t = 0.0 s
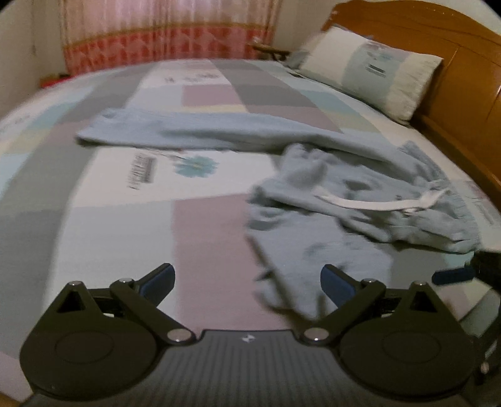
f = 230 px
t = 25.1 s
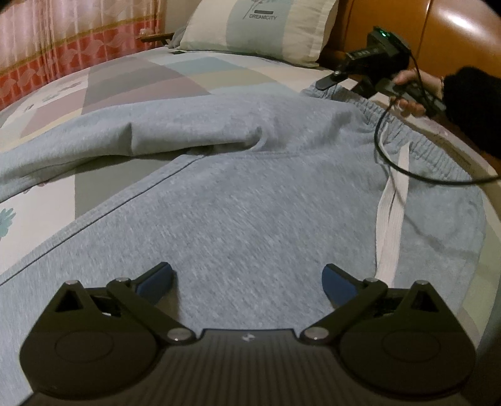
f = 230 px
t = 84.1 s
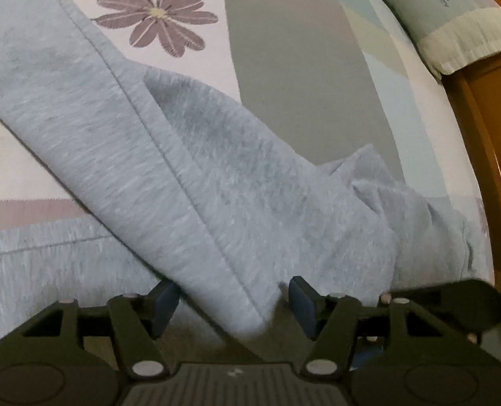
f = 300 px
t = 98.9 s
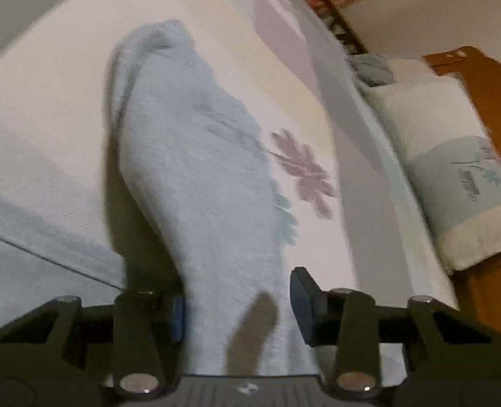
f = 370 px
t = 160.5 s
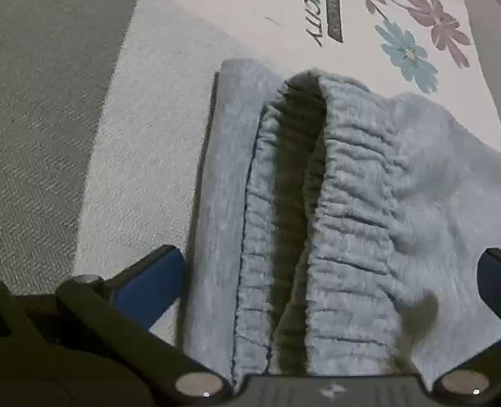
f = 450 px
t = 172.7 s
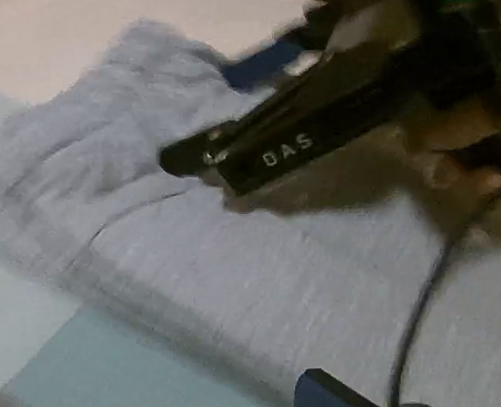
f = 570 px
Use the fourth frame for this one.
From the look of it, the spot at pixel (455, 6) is one hundred eighty-six centimetres from the camera.
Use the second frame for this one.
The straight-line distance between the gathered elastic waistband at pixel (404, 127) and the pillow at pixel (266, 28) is fifty-seven centimetres.
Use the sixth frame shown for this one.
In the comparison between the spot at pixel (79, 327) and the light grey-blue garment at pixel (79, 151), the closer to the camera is the spot at pixel (79, 327).
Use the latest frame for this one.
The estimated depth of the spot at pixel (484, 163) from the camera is twenty-six centimetres.
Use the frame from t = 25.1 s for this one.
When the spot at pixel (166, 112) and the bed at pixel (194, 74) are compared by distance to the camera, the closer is the spot at pixel (166, 112).
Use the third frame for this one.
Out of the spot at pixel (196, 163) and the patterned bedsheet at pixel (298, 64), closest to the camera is the spot at pixel (196, 163).
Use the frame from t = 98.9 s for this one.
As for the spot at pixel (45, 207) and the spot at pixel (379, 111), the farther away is the spot at pixel (379, 111).
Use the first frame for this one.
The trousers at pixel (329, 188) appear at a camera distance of thirty-five centimetres.
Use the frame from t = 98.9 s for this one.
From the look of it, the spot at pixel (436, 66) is one hundred fifty-one centimetres from the camera.
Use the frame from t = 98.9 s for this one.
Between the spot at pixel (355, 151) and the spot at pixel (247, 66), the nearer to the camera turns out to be the spot at pixel (247, 66).
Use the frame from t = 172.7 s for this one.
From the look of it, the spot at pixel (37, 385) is twenty centimetres from the camera.
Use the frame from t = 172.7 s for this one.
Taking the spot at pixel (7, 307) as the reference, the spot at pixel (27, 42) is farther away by seventeen centimetres.
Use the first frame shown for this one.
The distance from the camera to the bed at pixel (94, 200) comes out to thirty centimetres.
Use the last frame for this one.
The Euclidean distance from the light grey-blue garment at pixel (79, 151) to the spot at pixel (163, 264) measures seven centimetres.
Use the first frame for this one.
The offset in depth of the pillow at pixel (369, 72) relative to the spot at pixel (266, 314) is fifty centimetres.
